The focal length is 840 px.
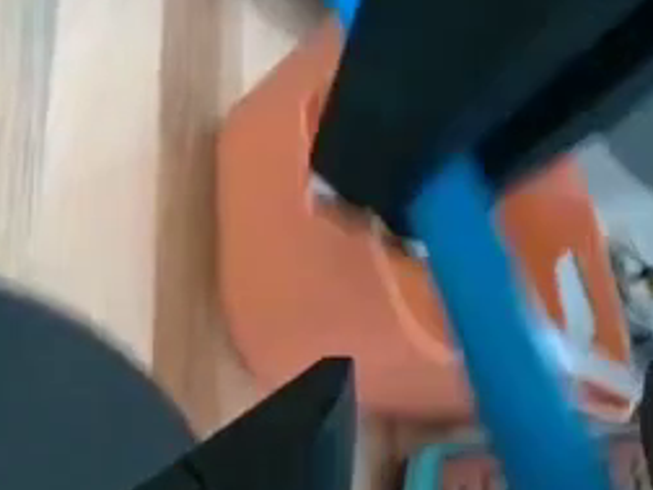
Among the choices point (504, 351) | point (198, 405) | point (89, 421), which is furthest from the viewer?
point (198, 405)

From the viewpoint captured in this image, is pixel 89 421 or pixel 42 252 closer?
pixel 89 421

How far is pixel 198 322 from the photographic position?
0.296 meters

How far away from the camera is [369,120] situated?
0.346 ft

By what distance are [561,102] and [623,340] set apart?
1.031 ft

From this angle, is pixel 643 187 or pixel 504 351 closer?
pixel 504 351

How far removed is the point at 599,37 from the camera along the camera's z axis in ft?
0.360

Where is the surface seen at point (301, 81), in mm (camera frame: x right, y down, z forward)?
(-8, -57, 296)

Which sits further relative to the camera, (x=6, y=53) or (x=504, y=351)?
(x=6, y=53)

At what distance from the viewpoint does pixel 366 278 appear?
250 millimetres

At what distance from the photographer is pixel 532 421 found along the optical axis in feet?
0.290

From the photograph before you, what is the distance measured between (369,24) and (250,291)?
193 mm

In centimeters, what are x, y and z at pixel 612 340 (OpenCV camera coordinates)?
(14.0, 4.7, 39.8)

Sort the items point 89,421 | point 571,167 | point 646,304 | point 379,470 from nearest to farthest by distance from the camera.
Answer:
point 89,421
point 379,470
point 571,167
point 646,304

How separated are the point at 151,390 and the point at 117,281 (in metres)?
0.044

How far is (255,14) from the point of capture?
391 mm

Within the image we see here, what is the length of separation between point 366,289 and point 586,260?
0.209 m

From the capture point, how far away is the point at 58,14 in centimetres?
29.8

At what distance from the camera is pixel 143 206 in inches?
11.63

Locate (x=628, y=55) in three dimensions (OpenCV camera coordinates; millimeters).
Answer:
(40, -25, 108)

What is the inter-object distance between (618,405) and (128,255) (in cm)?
22.4

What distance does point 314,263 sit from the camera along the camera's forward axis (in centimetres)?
26.6

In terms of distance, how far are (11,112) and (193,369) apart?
98 millimetres
